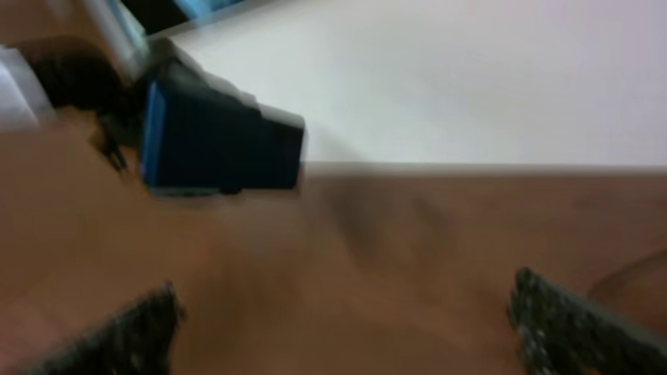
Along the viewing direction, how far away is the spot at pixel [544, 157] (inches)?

22.6 in.

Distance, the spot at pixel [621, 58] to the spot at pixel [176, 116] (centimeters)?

55.7 cm.

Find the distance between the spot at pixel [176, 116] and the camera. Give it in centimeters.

23.3 cm.

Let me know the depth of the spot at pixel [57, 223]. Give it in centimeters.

84.0 cm.

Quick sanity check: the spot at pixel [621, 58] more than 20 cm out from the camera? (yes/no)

Yes.

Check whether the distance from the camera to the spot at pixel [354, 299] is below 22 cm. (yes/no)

No.

